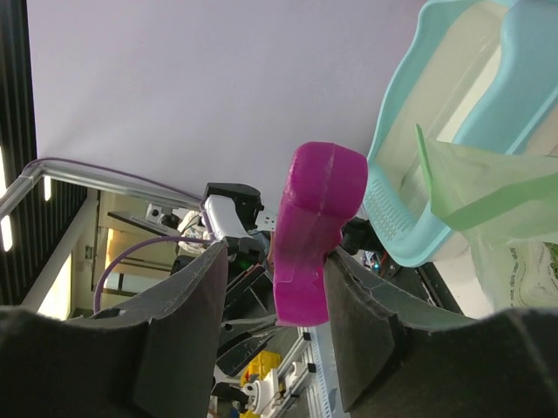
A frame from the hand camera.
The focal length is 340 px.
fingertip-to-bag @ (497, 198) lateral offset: Right by 16.6 centimeters.
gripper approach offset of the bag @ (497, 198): 8.5 centimeters.
